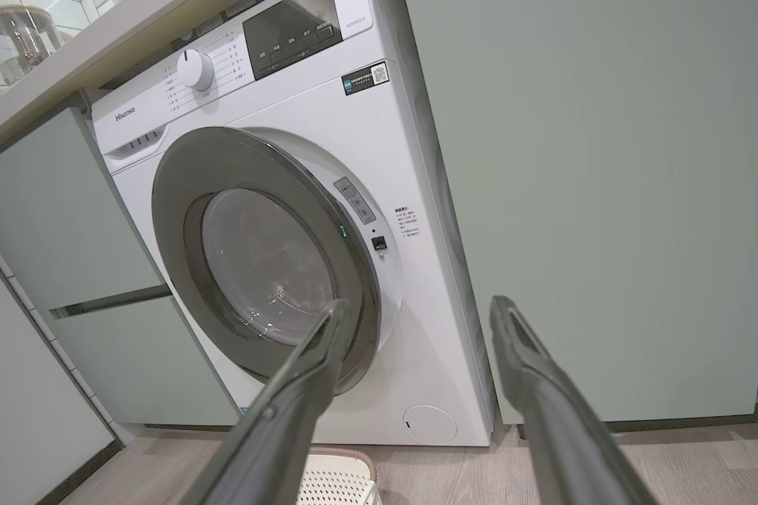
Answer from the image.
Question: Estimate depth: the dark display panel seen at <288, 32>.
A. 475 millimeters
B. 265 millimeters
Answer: A. 475 millimeters

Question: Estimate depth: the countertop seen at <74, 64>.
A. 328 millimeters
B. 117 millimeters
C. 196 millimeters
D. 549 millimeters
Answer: D. 549 millimeters

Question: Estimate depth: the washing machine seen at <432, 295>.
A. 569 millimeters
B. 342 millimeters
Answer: A. 569 millimeters

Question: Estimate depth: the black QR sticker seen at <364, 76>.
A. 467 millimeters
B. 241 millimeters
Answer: A. 467 millimeters

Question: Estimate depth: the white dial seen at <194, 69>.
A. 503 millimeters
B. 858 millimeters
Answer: A. 503 millimeters

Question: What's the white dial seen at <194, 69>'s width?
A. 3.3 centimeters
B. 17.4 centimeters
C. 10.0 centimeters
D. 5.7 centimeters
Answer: D. 5.7 centimeters

